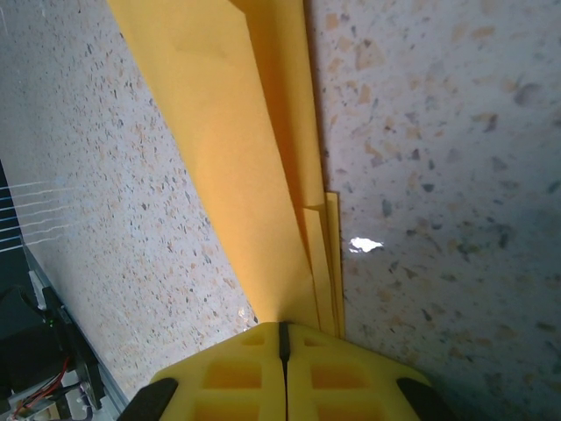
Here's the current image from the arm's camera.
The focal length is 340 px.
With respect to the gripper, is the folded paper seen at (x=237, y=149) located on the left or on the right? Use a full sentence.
The lateral correction needed for the folded paper seen at (x=237, y=149) is to the left.
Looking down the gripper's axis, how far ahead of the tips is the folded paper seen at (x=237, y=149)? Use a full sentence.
Moving straight along its axis, the tool tip reaches the level of the folded paper seen at (x=237, y=149) after 1.0 centimeters.
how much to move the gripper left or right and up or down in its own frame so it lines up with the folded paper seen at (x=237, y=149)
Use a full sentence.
The in-plane displacement from the gripper axis to the folded paper seen at (x=237, y=149) amounts to 1.2 centimeters left and 5.0 centimeters up.
